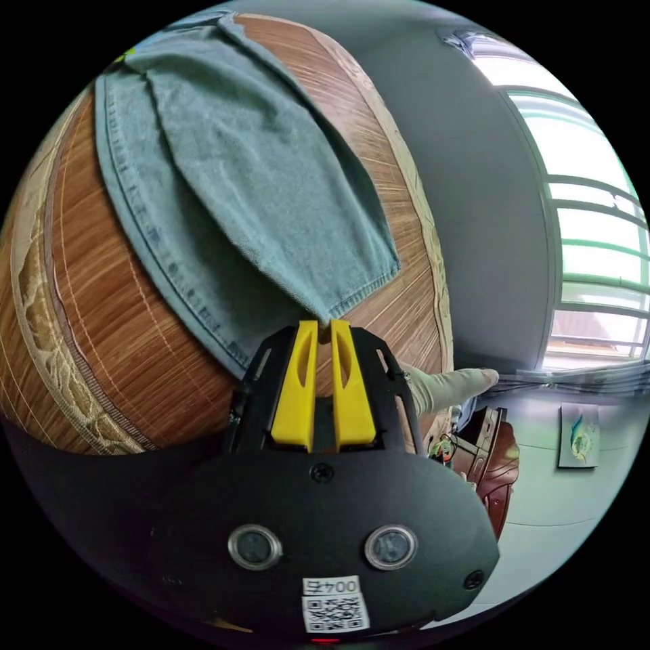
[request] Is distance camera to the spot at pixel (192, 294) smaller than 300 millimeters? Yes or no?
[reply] Yes
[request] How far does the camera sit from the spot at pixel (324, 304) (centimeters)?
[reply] It's about 23.7 centimeters away.
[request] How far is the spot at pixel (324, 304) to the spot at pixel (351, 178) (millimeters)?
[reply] About 222 millimeters, straight-line.
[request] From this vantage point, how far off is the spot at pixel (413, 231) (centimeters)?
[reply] Approximately 42.6 centimeters.
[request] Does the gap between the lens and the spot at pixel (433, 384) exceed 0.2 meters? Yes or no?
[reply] Yes
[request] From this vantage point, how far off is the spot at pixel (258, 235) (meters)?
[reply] Close to 0.174 meters.
